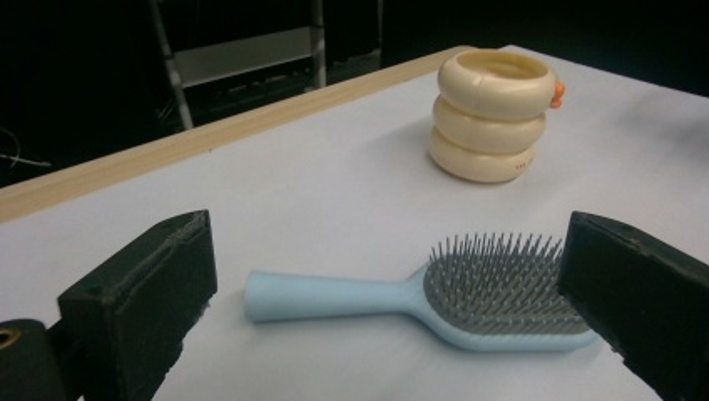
Query: To centre the hairbrush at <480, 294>, which direction would be productive to pan, left or right?
Result: right
Query: Scanning this image right to left, as in Arabic, would you reach the hairbrush after or before the centre?
Result: before
Query: Suppose the cream bowl at <495, 82> moved straight down the image without any sideways drift. Would it end up in the right half of the frame?
Result: yes
